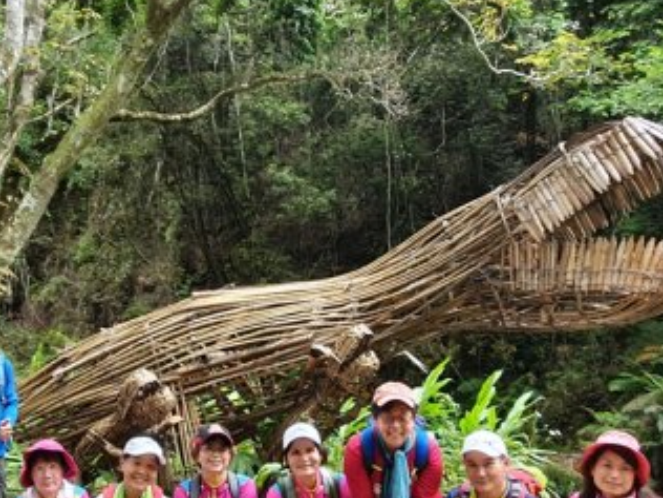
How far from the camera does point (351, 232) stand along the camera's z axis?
38.3 ft

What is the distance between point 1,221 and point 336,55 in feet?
15.7

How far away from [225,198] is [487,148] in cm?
361

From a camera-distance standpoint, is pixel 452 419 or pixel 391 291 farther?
pixel 452 419

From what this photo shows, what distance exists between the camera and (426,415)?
6753 millimetres

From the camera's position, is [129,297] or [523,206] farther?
[129,297]

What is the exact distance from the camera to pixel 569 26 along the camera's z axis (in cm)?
1064

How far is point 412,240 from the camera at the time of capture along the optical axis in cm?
536

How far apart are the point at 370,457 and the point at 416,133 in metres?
7.86

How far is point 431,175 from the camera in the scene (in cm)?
1126

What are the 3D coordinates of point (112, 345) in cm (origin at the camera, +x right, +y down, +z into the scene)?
(-147, 65, 541)

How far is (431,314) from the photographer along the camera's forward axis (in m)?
5.14

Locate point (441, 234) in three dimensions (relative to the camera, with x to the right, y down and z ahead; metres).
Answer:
(0.68, -0.08, 5.24)

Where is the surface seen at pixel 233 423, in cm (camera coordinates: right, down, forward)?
(-66, 118, 548)

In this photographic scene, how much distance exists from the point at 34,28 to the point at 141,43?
1.54 meters

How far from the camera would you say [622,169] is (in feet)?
16.2

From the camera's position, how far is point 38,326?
440 inches

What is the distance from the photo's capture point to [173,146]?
11.5 metres

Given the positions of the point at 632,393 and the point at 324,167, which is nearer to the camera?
the point at 632,393

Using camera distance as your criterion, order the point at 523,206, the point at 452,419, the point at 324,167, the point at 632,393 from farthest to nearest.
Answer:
the point at 324,167 → the point at 632,393 → the point at 452,419 → the point at 523,206

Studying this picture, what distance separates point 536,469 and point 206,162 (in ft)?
22.5

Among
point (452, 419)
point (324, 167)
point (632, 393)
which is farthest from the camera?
point (324, 167)

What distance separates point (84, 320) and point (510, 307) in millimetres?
7724
